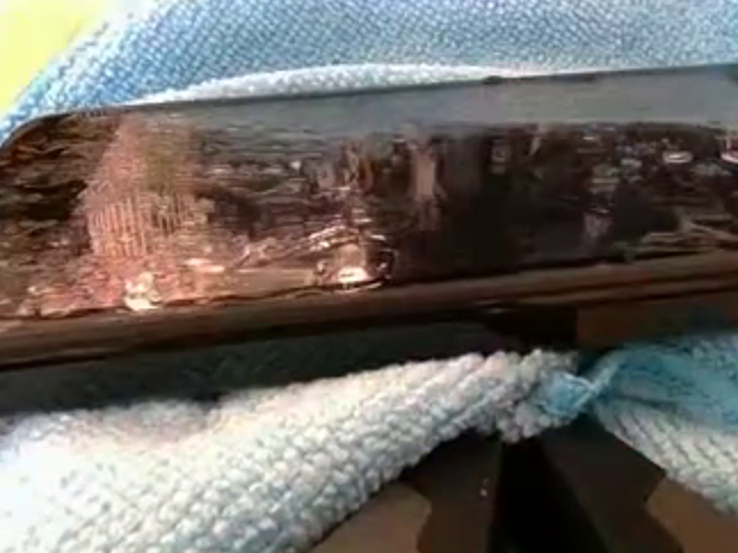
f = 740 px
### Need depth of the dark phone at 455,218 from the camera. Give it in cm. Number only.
8.7

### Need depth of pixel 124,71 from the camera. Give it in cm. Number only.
13.7

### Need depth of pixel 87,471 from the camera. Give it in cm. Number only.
7.6

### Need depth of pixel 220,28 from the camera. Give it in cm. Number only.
14.0

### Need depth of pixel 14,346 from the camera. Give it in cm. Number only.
8.0

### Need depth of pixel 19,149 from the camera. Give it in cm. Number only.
11.2

